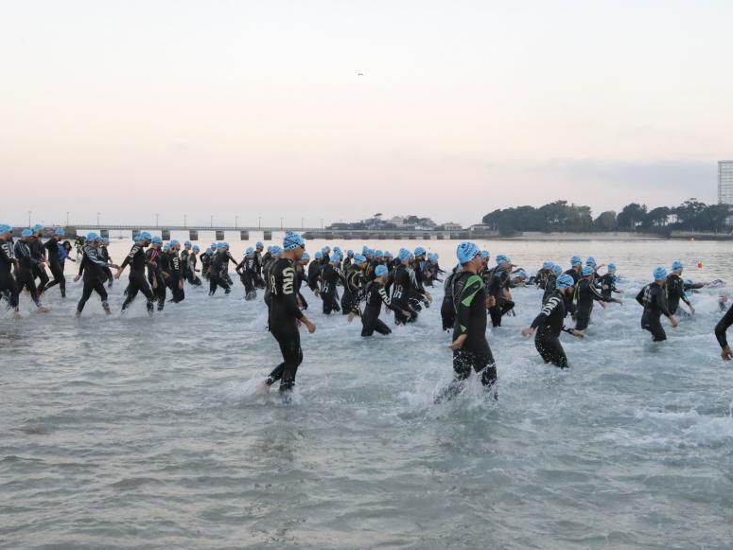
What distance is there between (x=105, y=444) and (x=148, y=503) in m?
1.63

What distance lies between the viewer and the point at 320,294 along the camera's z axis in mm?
19763

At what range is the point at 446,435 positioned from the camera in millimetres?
7239

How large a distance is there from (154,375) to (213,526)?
18.0ft

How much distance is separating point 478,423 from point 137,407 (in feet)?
12.3

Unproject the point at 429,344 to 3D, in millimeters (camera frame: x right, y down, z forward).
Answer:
(1189, 1295, 13784)

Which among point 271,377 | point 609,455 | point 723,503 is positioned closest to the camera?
point 723,503

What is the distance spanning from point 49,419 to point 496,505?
470 cm

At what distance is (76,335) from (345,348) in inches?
199

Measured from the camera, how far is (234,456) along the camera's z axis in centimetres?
650

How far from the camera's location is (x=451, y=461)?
6471 millimetres

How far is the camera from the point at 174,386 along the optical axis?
9.43 metres

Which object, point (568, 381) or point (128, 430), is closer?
point (128, 430)

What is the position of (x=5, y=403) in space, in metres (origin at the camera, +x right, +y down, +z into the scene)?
(-3.97, 1.42, 8.19)

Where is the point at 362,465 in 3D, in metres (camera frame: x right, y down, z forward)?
(-0.03, 1.64, 6.34)

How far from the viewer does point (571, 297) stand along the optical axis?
13.3m

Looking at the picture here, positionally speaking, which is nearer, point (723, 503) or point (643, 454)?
point (723, 503)

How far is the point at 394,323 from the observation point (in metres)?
16.5

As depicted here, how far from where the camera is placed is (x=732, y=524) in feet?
16.9

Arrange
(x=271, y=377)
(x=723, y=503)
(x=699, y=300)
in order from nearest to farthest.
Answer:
(x=723, y=503) < (x=271, y=377) < (x=699, y=300)

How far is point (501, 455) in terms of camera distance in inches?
262

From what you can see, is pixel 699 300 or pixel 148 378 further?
pixel 699 300

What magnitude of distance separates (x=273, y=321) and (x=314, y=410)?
1092 mm
